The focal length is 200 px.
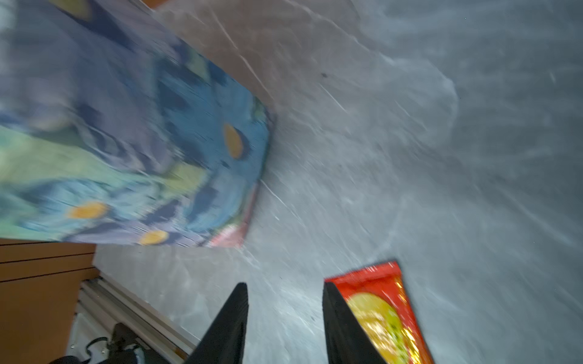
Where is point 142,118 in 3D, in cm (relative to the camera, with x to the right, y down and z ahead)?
(-8.2, -3.1, 11.8)

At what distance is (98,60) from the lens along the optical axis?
9.8cm

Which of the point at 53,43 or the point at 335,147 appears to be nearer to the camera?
the point at 53,43

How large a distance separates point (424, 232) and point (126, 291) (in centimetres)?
58.1

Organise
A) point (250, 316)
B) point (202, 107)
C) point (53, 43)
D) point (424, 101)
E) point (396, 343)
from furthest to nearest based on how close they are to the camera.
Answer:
point (250, 316), point (424, 101), point (396, 343), point (202, 107), point (53, 43)

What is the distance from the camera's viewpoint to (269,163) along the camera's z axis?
0.318 metres

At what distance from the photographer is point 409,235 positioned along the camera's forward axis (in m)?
0.217

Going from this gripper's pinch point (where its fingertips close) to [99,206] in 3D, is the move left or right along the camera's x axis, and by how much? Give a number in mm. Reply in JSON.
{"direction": "left", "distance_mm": 112}

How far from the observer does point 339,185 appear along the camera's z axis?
26.1 cm

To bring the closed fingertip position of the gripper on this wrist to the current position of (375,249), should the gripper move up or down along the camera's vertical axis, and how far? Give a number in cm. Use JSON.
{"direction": "down", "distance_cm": 2.7}

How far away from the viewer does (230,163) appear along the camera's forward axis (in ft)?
0.673

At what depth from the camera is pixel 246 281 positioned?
303 mm

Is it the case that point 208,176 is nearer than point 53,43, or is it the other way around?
point 53,43

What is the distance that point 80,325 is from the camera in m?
0.512

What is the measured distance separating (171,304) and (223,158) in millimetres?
329

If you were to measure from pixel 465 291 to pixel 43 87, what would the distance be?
12.44 inches

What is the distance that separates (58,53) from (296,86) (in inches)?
10.73

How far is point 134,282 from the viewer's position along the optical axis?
1.426ft

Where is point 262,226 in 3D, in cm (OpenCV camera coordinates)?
(-3.4, 7.0, 30.5)

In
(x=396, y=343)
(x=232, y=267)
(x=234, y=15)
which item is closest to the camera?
(x=396, y=343)

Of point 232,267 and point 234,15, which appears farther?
point 234,15

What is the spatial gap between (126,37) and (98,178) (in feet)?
0.244

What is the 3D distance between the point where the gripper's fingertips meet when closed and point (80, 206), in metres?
0.123

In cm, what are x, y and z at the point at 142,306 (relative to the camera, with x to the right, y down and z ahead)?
(-28.9, 24.8, 41.5)

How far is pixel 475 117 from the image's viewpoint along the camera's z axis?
0.675 ft

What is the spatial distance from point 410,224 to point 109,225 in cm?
26.9

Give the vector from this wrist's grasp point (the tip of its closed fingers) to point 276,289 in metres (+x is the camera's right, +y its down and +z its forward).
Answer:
(-0.011, 0.093, 0.183)
